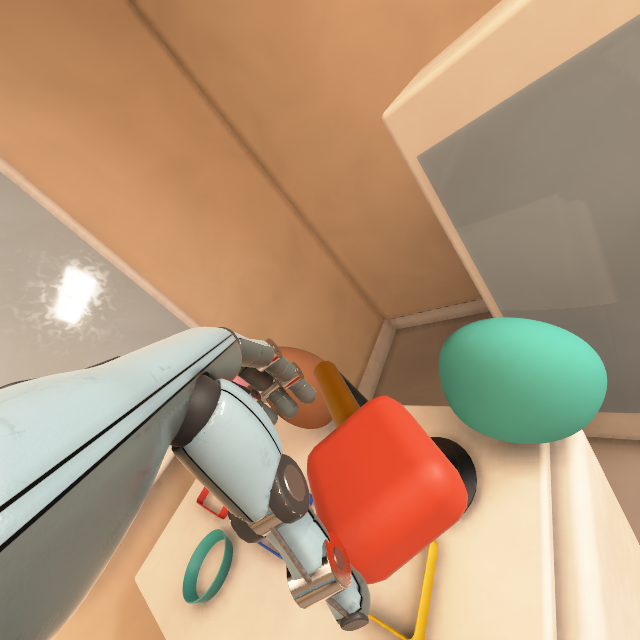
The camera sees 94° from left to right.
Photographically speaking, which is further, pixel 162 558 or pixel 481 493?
pixel 162 558

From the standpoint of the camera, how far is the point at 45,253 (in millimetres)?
846

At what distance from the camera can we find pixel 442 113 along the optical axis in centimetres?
52.6

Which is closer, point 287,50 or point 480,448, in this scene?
point 480,448

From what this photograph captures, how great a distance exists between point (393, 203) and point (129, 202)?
1.131 metres

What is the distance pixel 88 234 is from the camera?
0.934 m

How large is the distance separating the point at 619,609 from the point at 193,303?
1.289 m

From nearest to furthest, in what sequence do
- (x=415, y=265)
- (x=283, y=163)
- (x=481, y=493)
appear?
1. (x=481, y=493)
2. (x=283, y=163)
3. (x=415, y=265)

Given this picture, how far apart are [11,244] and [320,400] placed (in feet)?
3.072

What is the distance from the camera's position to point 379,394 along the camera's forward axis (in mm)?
1771

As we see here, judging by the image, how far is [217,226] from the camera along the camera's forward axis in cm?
135.2

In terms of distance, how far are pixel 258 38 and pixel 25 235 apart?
1109 millimetres

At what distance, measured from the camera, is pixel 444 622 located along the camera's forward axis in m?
0.339

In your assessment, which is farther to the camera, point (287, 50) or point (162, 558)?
point (287, 50)

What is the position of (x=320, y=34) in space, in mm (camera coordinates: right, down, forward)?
(2, -1047, 1092)

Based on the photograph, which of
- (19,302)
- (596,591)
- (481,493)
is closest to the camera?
(596,591)

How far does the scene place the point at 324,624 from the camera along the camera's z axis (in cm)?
41.5

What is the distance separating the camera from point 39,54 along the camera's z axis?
3.328 feet

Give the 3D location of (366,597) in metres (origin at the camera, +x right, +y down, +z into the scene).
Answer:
(0.018, 0.110, 0.118)

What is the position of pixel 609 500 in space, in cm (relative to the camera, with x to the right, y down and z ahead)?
(43.0, 26.8, 44.2)

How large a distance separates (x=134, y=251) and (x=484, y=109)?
1138mm

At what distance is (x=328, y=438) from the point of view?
22.2 centimetres

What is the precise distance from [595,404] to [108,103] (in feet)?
5.403
